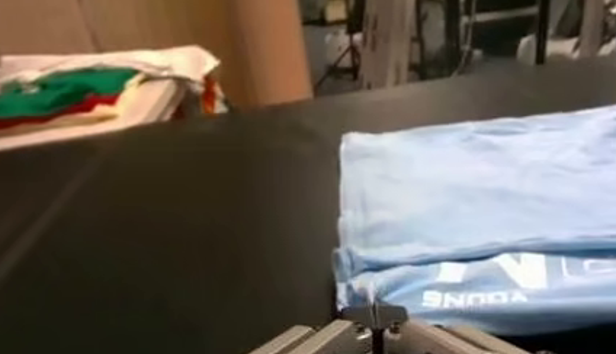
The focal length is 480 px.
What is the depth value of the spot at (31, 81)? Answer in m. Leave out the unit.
0.777
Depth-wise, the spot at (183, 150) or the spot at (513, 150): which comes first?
spot at (513, 150)
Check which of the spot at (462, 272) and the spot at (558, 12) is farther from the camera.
spot at (558, 12)
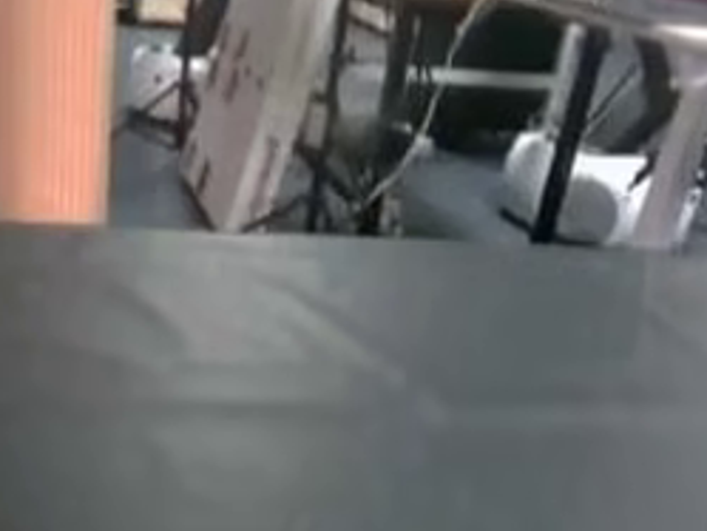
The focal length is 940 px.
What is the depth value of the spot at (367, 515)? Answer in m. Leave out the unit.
0.336
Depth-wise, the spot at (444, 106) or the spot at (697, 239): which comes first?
spot at (697, 239)
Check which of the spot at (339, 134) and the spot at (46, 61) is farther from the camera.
spot at (339, 134)
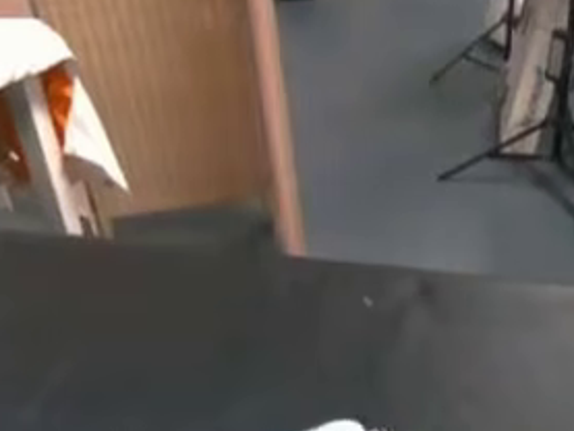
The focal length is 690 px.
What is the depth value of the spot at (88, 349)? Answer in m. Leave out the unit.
0.369
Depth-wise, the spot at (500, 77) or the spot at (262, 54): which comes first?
spot at (262, 54)
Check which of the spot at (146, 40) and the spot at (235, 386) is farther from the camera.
spot at (146, 40)
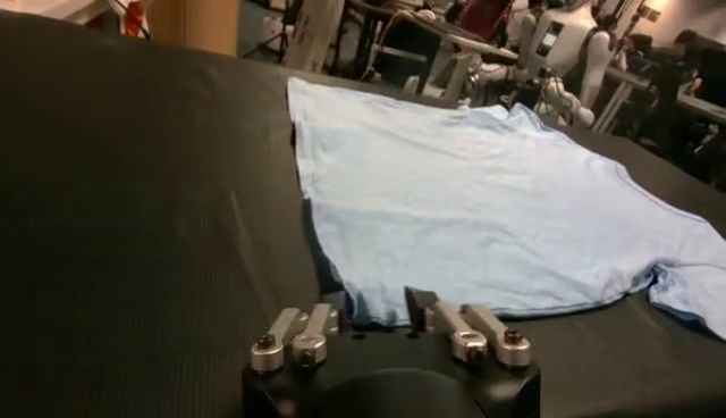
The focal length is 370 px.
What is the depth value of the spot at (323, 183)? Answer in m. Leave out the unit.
0.350
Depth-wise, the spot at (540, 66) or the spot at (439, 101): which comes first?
spot at (439, 101)
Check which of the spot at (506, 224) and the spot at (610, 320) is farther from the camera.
spot at (506, 224)
